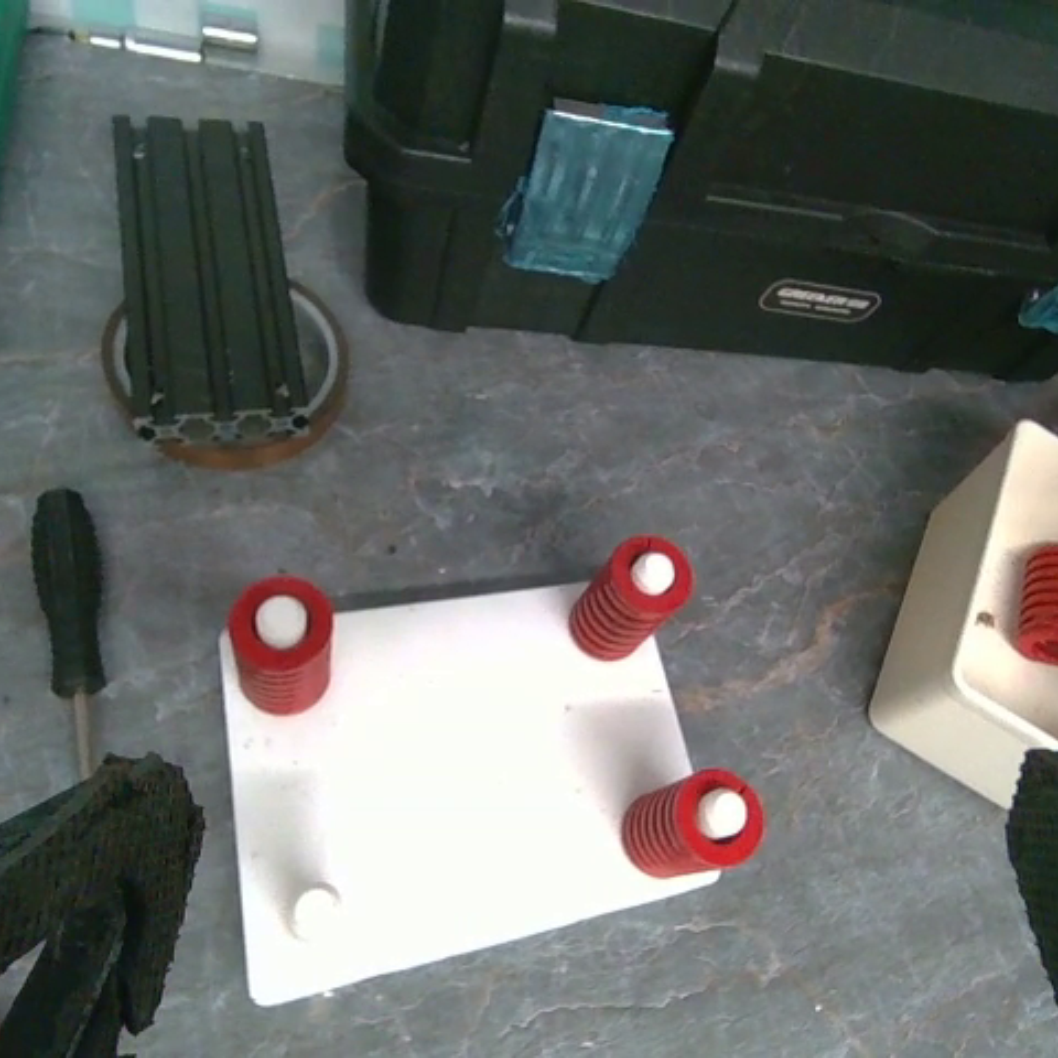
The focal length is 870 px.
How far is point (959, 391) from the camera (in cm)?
49.3
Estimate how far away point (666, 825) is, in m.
0.272
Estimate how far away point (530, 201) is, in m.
0.308
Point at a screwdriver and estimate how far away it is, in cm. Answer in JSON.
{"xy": [69, 620], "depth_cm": 27.8}
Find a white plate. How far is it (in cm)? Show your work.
Position in the image: (452, 772)
Opposite edges: (236, 823), (676, 721)
Span in pixels = √((676 - 236)² + (823 - 721)²) = 452 px
True span ≈ 15.6 cm
Depth = focal length · true span / span in pixels = 870 · 15.6 / 452 = 30.0 cm
